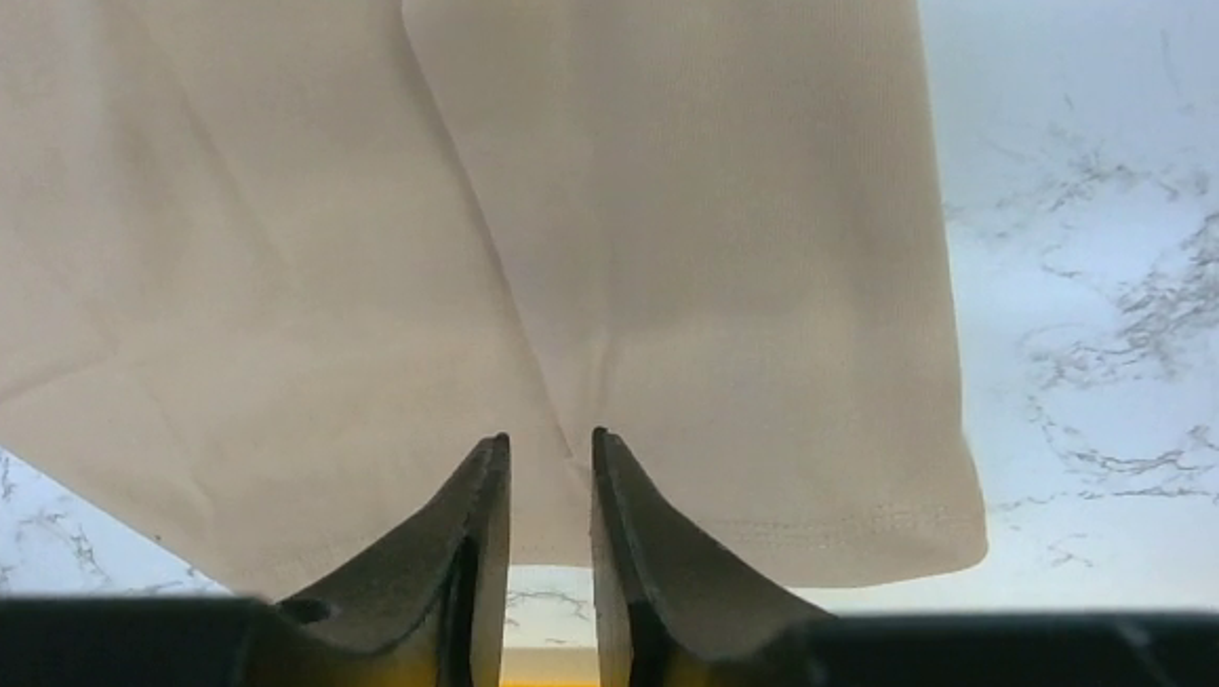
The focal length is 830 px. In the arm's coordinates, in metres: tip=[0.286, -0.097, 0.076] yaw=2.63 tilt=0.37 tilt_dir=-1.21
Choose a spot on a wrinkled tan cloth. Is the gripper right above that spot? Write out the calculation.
Wrinkled tan cloth: at (308, 165)
Spot straight below the gripper: (623, 275)
Gap right in the picture ≈ -0.079 m
Gap up in the picture ≈ 0.019 m
Picture right, in the arm's axes = (cos(yaw), sin(yaw)) = (cos(2.63), sin(2.63)) = (-0.872, 0.490)
Picture up, in the arm's axes = (-sin(yaw), cos(yaw)) = (-0.490, -0.872)
Move = gap right × picture right + gap up × picture up = -0.079 × (-0.872, 0.490) + 0.019 × (-0.490, -0.872) = (0.060, -0.055) m
Goal = tip + move = (0.286, -0.097) + (0.060, -0.055) = (0.346, -0.152) m
Distance to move = √(0.060² + (-0.055)²) = 0.081 m
Lined up (within 0.02 m)? 0.081 ≥ 0.02, so no
